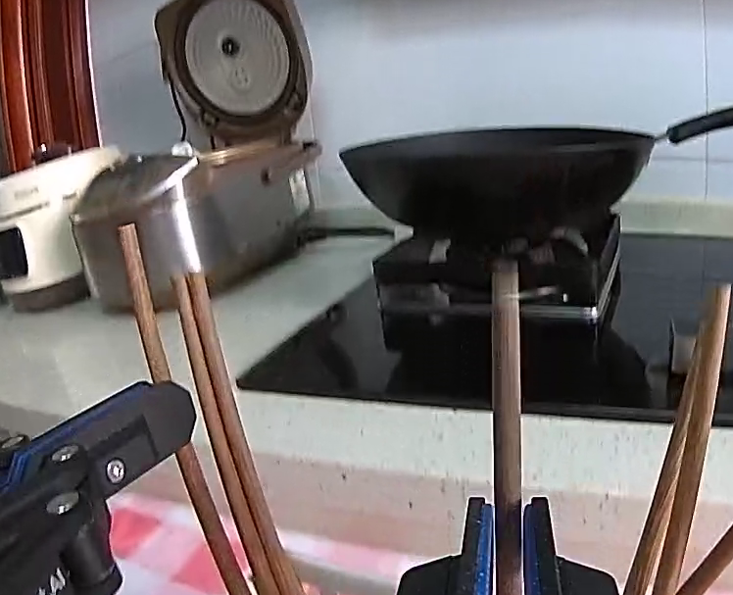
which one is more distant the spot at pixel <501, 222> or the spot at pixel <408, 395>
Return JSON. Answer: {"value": "spot at pixel <501, 222>"}
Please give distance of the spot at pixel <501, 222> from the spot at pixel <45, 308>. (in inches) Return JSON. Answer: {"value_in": 29.2}
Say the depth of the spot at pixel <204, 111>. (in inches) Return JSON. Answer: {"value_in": 37.9}
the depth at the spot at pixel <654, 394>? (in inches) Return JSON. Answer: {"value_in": 14.4}
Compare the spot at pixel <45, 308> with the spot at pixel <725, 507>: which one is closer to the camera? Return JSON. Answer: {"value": "spot at pixel <725, 507>"}
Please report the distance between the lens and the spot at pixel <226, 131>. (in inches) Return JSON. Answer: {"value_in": 37.8}
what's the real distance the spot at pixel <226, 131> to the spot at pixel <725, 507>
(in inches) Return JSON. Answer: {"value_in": 35.5}
